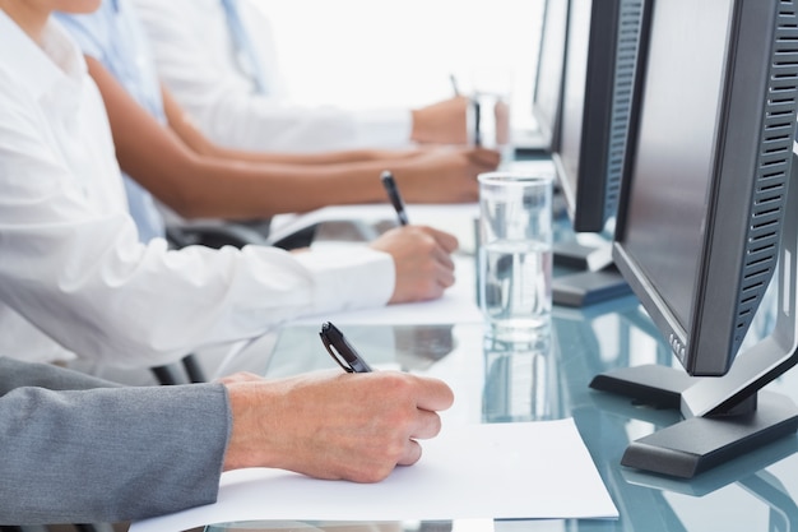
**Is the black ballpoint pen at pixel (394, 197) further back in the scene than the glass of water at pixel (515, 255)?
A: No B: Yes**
B

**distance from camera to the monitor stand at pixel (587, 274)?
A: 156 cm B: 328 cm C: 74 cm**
A

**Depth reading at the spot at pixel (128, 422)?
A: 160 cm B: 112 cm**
B

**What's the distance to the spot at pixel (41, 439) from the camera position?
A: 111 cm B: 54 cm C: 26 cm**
A

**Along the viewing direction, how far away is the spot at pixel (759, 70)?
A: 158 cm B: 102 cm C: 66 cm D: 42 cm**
B

